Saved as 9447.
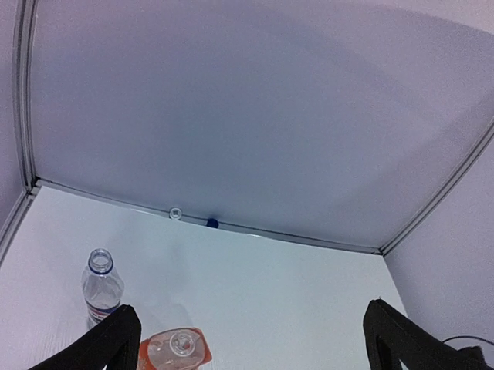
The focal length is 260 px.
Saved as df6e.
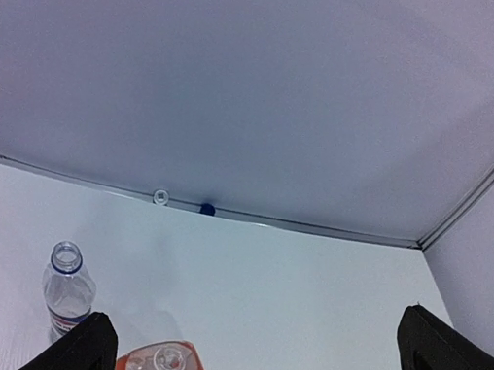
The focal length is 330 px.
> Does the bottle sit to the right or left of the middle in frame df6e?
Left.
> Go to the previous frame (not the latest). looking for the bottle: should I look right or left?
Left.
